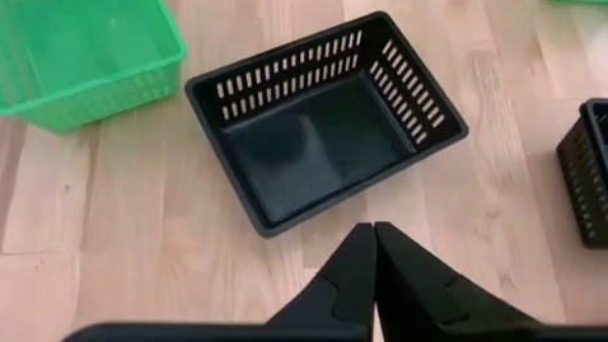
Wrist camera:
How far does the loose black basket at <328, 115> lie from the point of view of this shot in inches? Tell me briefly.
Somewhere near 12.4 in.
How far does the point at <10, 265> lie from the point of view of this shot in inches? Tell me briefly.
Somewhere near 10.1 in.
How far does the point at <550, 202> lie from the point of view of this shot in inches? Tell me briefly.
Somewhere near 12.2 in.
How far does the point at <10, 165> lie from the point of view of this shot in inches? Tell me briefly.
Somewhere near 10.9 in.
